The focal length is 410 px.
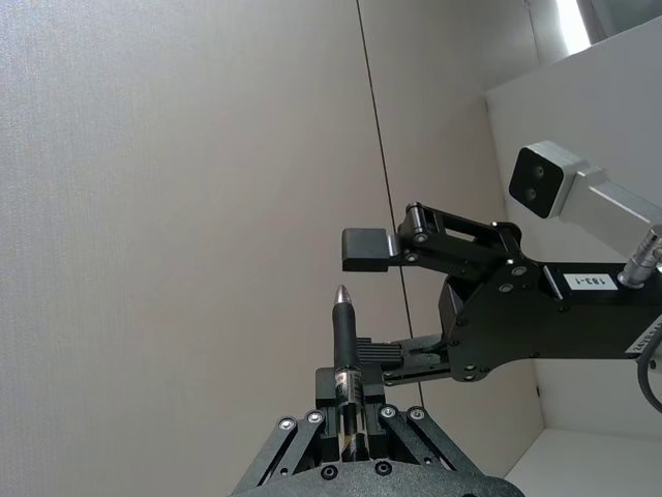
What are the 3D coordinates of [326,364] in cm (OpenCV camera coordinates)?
(-0.6, 11.9, 39.9)

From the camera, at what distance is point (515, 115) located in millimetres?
814

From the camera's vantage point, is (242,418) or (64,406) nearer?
(64,406)

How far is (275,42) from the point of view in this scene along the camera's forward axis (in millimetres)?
428

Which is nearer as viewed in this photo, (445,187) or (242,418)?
(242,418)

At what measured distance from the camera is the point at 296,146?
1.390 feet

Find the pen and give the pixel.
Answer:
(343,343)

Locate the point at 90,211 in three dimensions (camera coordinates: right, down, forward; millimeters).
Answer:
(-160, -21, 267)

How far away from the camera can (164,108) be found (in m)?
0.32

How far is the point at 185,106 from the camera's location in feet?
1.10

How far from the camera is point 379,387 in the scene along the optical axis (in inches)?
6.35

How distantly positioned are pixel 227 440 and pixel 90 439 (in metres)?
0.10

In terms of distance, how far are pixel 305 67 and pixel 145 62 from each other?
0.633 ft

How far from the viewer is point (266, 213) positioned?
0.38 metres

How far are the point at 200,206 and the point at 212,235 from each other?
0.03 metres

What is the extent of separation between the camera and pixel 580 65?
0.73 m

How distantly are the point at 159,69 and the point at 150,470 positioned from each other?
29.4cm

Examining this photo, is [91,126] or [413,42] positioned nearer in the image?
[91,126]
